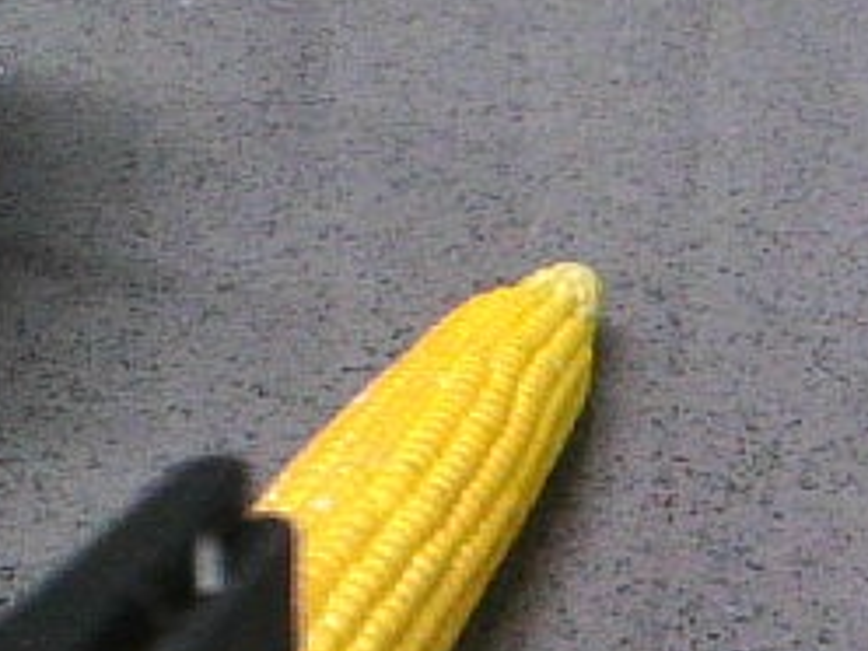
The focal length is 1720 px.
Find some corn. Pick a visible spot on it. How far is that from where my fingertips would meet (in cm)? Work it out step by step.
Where the fingertips would meet: at (722, 569), depth ~ 11.7 cm
Corn: at (404, 502), depth ~ 35.5 cm
Forward = object depth - fingertip depth = 35.5 - 11.7 = 23.8 cm
Right of the fingertips ~ -5.9 cm
Down from the fingertips ~ 5.2 cm
Total distance = sqrt(forward**2 + right**2 + down**2) = sqrt(23.8**2 + (-5.9)**2 + 5.2**2) = 25.1 cm
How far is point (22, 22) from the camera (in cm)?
60.7
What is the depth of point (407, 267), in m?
0.500
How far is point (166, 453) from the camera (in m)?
0.427
